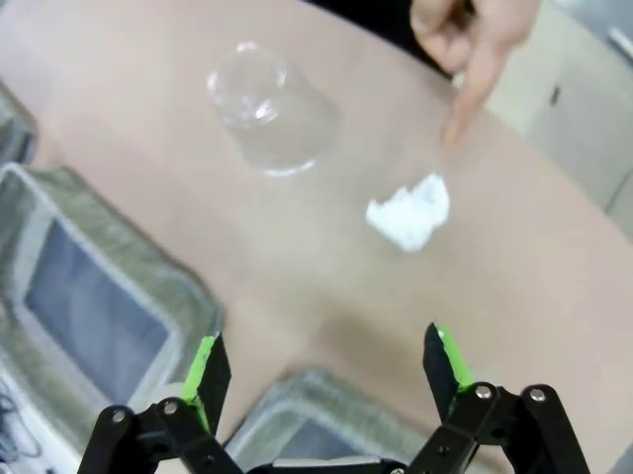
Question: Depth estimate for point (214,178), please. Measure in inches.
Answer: Looks like 12.7 in.

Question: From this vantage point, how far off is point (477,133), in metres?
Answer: It's roughly 0.286 m from the lens.

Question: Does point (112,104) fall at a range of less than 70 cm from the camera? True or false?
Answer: true

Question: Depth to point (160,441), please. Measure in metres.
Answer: Close to 0.085 m.

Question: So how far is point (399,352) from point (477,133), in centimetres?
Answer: Roughly 20.3 cm.

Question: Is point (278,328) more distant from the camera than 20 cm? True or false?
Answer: true

